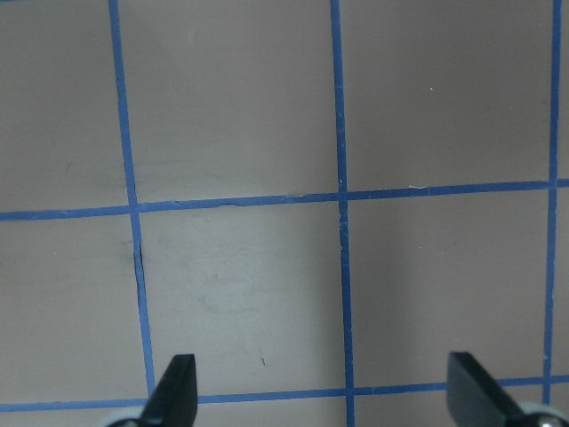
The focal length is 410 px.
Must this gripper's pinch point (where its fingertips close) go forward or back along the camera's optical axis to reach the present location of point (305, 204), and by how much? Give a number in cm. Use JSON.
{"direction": "forward", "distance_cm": 31.2}

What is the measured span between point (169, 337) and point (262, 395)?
5.25 inches

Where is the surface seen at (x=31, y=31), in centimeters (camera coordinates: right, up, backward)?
(-28.2, 19.9, -44.8)

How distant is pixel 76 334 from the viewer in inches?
19.32

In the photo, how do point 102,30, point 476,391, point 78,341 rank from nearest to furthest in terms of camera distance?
1. point 476,391
2. point 102,30
3. point 78,341

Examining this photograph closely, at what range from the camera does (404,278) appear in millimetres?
483

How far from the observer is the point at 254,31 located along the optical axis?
0.449 metres

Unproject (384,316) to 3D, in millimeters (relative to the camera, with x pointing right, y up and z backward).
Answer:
(114, -123, -489)

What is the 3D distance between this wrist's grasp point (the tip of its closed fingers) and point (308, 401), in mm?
383

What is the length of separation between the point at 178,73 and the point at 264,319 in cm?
29.8

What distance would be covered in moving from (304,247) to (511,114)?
27.7 centimetres

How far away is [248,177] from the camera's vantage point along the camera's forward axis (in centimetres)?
46.8

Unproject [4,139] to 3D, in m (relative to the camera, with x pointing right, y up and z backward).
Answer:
(-0.320, 0.083, -0.463)

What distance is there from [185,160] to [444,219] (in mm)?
305

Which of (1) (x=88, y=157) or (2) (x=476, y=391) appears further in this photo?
(1) (x=88, y=157)

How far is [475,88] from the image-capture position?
45.6 cm

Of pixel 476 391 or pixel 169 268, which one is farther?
pixel 169 268

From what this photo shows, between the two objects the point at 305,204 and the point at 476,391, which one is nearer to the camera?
the point at 476,391

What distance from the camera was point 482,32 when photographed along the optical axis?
1.472 ft

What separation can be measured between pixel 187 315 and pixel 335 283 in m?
0.180

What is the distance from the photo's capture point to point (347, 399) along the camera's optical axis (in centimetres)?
50.2

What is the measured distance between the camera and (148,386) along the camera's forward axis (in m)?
0.499

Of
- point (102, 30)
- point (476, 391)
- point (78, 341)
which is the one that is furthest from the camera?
point (78, 341)

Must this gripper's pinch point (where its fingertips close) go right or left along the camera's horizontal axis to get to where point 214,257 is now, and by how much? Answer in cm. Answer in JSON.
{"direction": "left", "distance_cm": 9.8}

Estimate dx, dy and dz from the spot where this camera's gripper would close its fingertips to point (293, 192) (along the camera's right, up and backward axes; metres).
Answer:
(-0.006, 0.082, -0.310)

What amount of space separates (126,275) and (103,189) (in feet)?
0.340

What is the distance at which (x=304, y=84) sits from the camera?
456 millimetres
